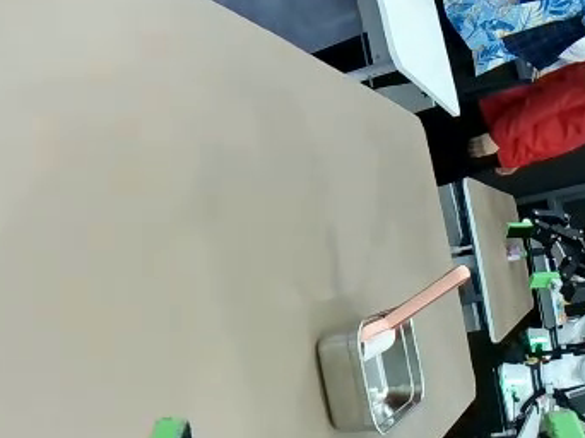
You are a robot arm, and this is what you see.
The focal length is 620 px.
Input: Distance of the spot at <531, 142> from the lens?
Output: Approx. 217.8 centimetres
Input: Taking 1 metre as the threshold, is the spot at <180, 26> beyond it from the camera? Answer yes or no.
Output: No
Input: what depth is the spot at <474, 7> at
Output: Approx. 194.6 centimetres
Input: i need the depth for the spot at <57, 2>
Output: Approx. 42.0 centimetres
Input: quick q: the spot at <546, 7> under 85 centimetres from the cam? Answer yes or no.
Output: No
